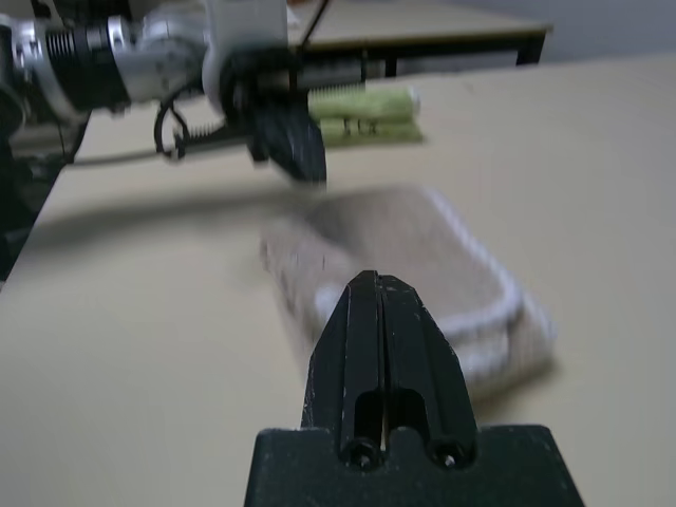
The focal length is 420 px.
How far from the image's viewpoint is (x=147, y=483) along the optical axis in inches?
7.03

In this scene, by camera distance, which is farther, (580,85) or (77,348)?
(580,85)

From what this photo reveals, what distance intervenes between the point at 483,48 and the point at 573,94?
1.916ft

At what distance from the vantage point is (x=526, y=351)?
221 mm

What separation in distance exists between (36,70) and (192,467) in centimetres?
28.9

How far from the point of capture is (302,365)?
0.231 m

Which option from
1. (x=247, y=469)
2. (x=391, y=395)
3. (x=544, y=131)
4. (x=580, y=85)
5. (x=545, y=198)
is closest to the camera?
(x=391, y=395)

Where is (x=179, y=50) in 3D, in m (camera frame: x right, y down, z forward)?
(-0.114, -0.153, 0.311)

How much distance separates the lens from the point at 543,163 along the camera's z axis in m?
0.470

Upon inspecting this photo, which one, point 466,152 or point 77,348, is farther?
point 466,152

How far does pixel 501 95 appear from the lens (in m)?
0.694

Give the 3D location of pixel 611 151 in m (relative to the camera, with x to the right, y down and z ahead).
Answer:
(0.346, -0.125, 0.505)

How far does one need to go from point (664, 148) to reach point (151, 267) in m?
0.609

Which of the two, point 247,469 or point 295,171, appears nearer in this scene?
point 247,469

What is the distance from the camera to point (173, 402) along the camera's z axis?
211 mm

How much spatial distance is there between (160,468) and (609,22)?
1.795 meters

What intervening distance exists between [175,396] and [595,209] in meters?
0.388

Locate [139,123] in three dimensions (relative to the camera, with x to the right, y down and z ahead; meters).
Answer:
(-0.250, -0.170, 0.540)

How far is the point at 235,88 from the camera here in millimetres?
287

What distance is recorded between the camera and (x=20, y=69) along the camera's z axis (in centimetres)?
28.9

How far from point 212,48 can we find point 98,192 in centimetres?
19.7

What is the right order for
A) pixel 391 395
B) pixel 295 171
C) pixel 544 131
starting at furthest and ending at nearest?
pixel 544 131 > pixel 295 171 > pixel 391 395

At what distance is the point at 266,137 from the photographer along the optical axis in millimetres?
273
